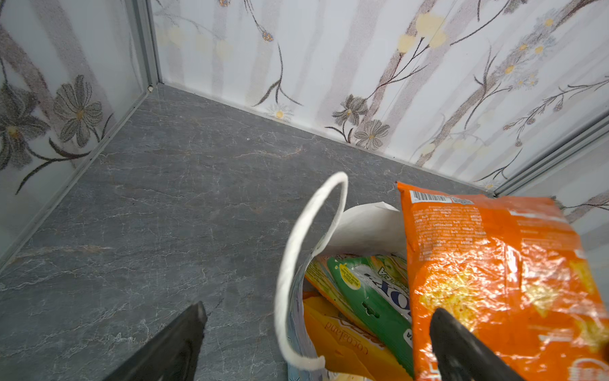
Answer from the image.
Q: For this image, is the camera closer to the orange packet near (469, 288) or not, when compared with pixel (116, 331)?
A: yes
Q: Report the point-to-point distance between pixel (162, 218) and the orange packet near (469, 288). Give it in centimetres.
A: about 42.1 cm
Q: what is distance of pixel (277, 28) to the camera
Give it in centimetres.
A: about 49.7 cm
Q: Which is nearer to the camera, would you say: pixel (434, 186) or pixel (162, 218)?
A: pixel (162, 218)
Q: Give the depth of pixel (338, 100) relative to the camera. Give it in centimetres.
A: about 61.5 cm
